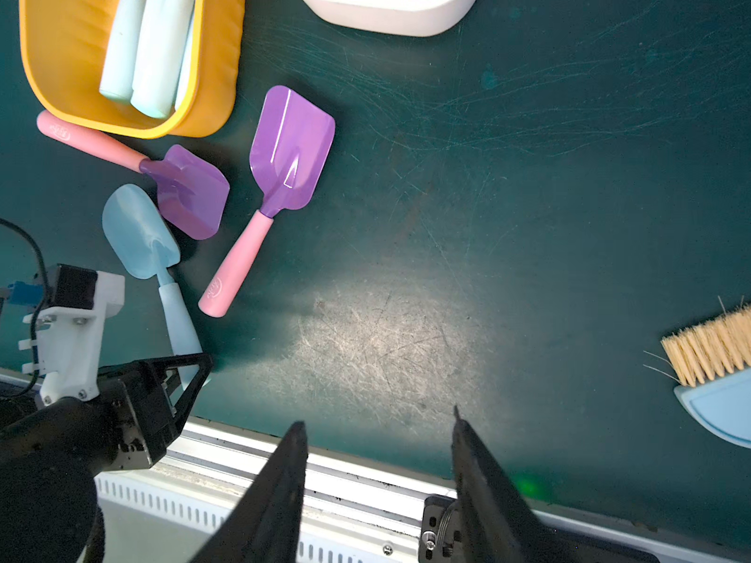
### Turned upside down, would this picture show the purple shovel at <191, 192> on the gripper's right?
yes

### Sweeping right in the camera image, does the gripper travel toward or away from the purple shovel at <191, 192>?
away from

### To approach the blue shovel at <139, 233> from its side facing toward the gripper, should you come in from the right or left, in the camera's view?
right

